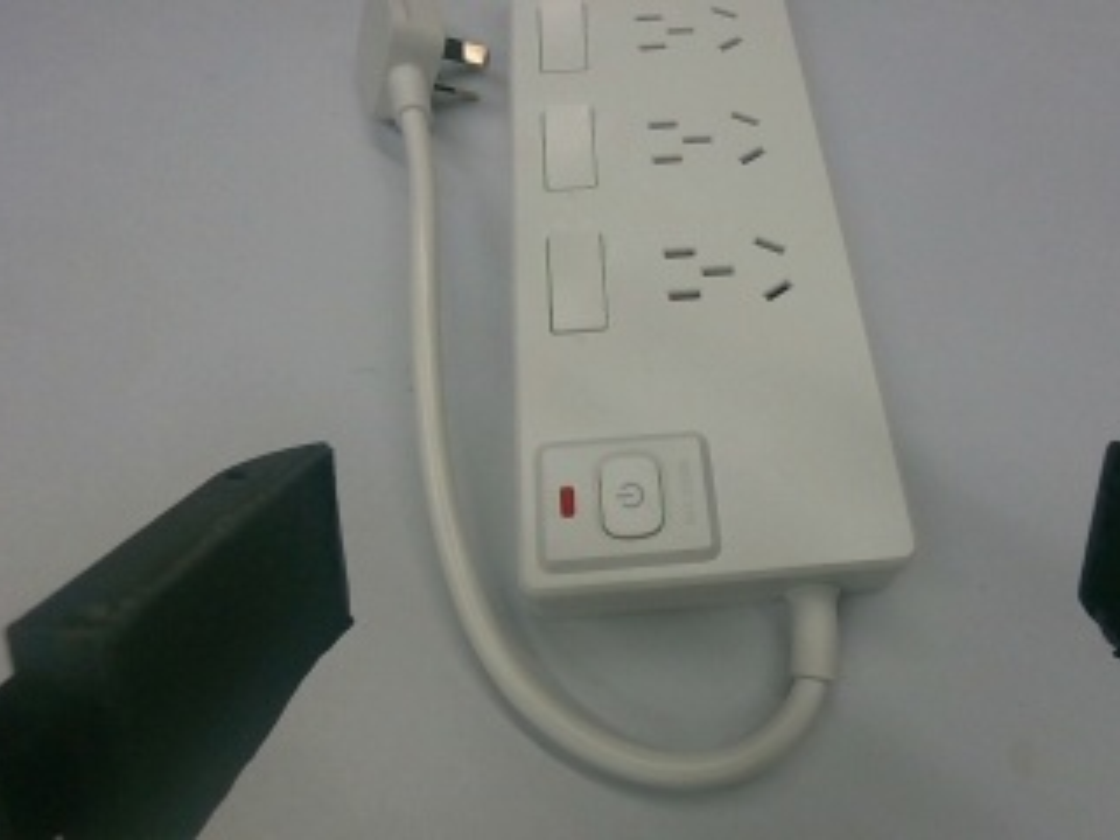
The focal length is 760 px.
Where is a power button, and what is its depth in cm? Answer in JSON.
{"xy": [628, 495], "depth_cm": 16.4}
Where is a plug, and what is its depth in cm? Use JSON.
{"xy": [418, 43], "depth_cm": 22.3}
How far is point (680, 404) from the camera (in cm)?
17.5
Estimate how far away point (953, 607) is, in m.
0.180
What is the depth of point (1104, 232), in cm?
22.6
